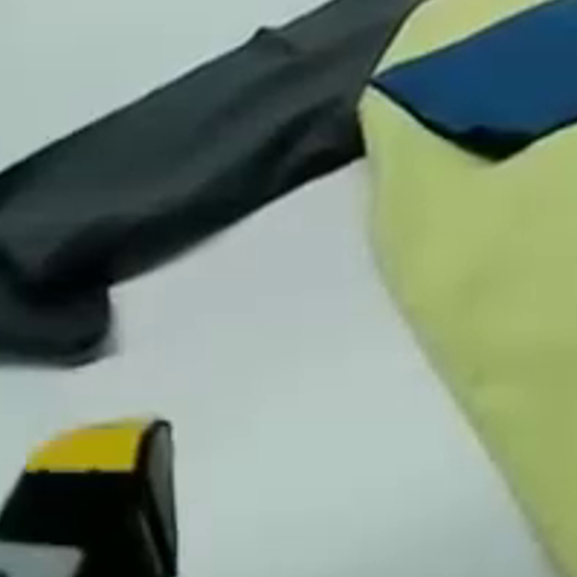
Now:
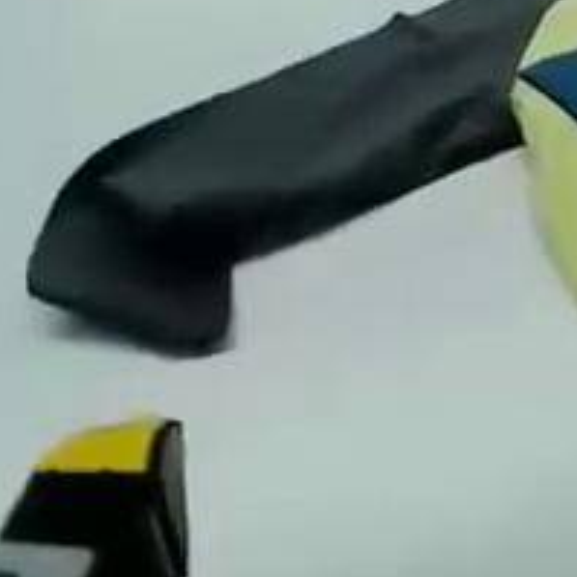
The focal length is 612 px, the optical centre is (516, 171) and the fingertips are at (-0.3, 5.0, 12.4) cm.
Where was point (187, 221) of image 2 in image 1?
[53, 252]
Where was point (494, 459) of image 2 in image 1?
[330, 480]
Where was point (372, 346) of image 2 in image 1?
[226, 365]
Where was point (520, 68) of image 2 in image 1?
[372, 75]
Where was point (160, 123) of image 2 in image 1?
[28, 161]
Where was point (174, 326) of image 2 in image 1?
[57, 347]
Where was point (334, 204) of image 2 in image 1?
[187, 226]
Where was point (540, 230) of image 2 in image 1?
[374, 245]
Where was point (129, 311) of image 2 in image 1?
[16, 337]
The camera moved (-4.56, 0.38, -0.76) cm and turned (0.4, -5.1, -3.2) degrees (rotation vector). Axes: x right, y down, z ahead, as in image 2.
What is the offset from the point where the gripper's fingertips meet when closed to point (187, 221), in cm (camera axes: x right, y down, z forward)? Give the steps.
Same point in image 1: (53, 252)
Lens distortion: too large to triangulate
Depth ≈ 23.2 cm
Right of the camera ≈ -14.0 cm
Down from the camera ≈ 2.2 cm
From the fingertips = (right, down, depth) − fingertips = (-14.0, 2.2, 23.2) − (-0.3, 5.0, 12.4) = (-13.7, -2.8, 10.8) cm
Between the fingers? no
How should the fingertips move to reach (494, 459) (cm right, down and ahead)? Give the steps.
Same point in image 1: (330, 480)
Lens distortion: too large to triangulate
Depth ≈ 17.5 cm
Right of the camera ≈ -0.7 cm
Down from the camera ≈ 9.0 cm
From the fingertips = (right, down, depth) − fingertips = (-0.7, 9.0, 17.5) − (-0.3, 5.0, 12.4) = (-0.4, 4.0, 5.1) cm
Between the fingers? no
